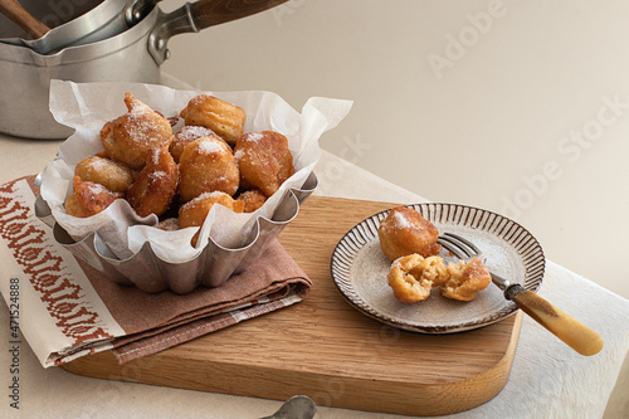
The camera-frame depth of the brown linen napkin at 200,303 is 88.2cm.
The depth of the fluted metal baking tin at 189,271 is 85.7cm.
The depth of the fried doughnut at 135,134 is 89.4cm.
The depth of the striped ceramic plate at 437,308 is 88.0cm.
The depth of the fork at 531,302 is 84.6cm.
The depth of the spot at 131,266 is 85.0cm.
